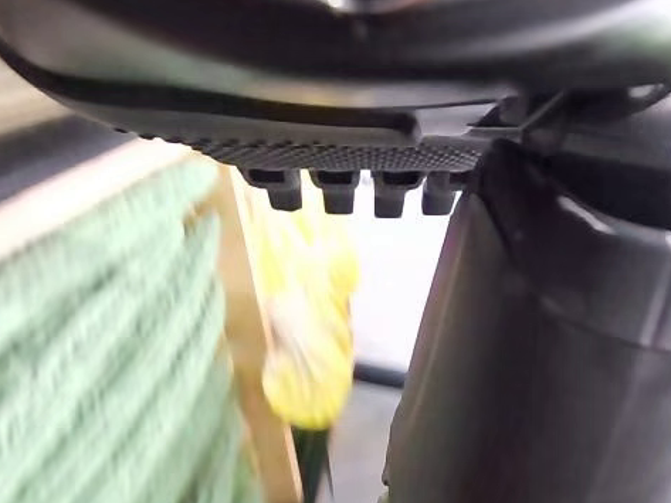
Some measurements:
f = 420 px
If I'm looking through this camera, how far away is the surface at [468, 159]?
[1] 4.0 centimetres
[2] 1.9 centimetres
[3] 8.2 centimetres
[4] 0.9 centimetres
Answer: [3] 8.2 centimetres
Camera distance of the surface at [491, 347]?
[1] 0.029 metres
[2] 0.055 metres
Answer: [2] 0.055 metres
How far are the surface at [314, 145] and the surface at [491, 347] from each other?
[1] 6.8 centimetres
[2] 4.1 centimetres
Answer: [2] 4.1 centimetres
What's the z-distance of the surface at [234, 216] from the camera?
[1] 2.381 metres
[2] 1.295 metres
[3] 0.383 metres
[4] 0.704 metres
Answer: [3] 0.383 metres
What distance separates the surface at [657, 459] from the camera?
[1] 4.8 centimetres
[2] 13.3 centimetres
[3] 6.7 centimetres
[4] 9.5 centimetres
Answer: [1] 4.8 centimetres
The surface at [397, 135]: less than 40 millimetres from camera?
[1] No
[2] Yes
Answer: [1] No
